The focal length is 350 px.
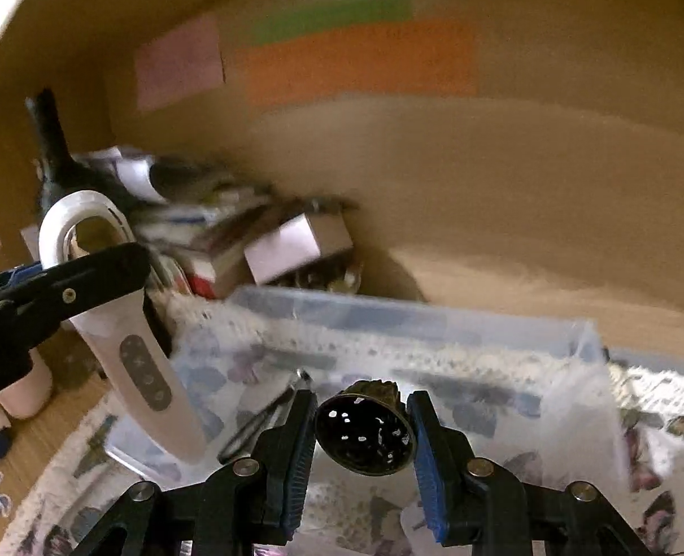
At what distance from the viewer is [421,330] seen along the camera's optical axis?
238 millimetres

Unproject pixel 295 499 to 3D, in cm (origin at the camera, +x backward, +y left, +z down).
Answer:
(-7.0, 1.2, 5.2)

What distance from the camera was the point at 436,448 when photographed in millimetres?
80

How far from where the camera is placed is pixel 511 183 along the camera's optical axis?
0.824 ft

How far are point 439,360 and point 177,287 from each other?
24.2 cm

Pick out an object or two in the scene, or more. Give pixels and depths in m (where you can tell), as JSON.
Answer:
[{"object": "butterfly cloth", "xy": [679, 508]}, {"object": "clear plastic box", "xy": [425, 322]}, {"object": "small dark metal bell", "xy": [366, 432], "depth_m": 0.101}]

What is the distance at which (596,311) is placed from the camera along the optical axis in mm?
263

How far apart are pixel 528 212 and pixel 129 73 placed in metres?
0.482

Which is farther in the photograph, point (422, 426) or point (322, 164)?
point (322, 164)

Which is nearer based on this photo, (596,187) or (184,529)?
(184,529)

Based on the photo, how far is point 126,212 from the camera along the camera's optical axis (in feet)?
0.889

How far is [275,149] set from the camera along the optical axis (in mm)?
323

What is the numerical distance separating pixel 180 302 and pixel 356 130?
0.724ft

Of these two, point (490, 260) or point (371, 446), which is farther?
point (490, 260)

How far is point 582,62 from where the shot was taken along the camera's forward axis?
174mm

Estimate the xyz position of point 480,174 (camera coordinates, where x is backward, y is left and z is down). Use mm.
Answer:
(-259, -111, -86)

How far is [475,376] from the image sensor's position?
0.247 m

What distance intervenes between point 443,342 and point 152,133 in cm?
40.9
